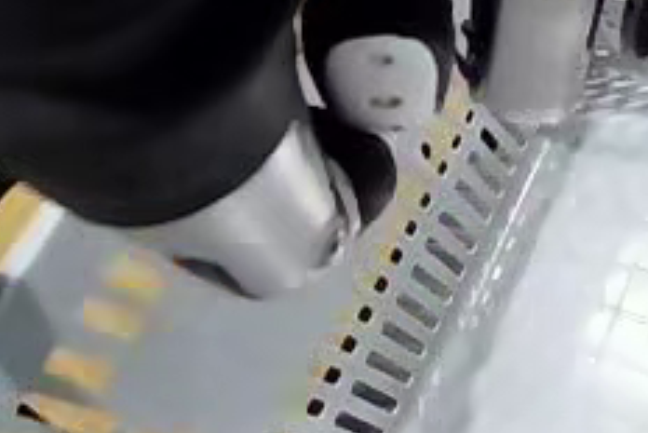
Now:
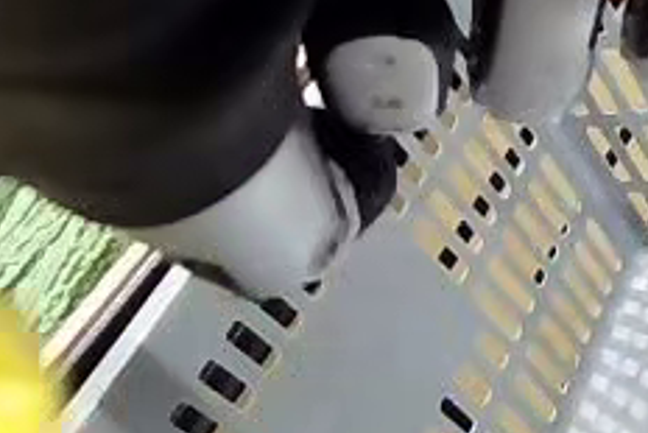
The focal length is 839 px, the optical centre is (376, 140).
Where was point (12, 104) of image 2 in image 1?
on the gripper
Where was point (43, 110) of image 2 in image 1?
on the gripper
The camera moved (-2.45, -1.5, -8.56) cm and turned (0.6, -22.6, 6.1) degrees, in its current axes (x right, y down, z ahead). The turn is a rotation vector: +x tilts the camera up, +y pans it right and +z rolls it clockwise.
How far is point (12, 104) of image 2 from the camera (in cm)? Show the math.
Match in image 1: it moves with the camera, so can't triangulate
Depth ≈ 6.6 cm
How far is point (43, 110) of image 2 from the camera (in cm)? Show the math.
Match in image 1: it moves with the camera, so can't triangulate
Depth ≈ 6.6 cm
